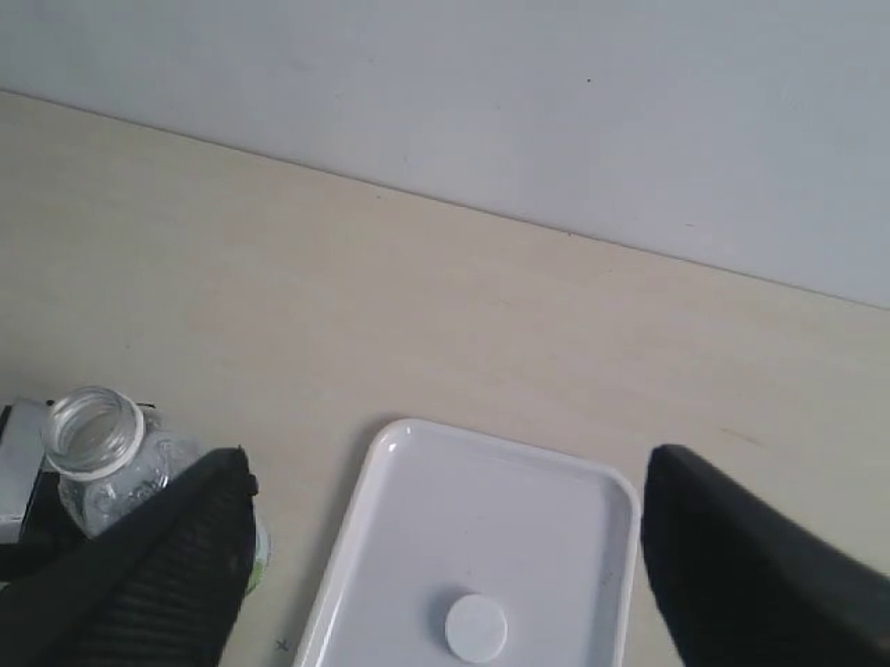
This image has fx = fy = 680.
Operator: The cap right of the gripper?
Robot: yep
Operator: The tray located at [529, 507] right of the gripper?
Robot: yep
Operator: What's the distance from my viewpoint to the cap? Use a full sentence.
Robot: The cap appears at a camera distance of 43.9 centimetres.
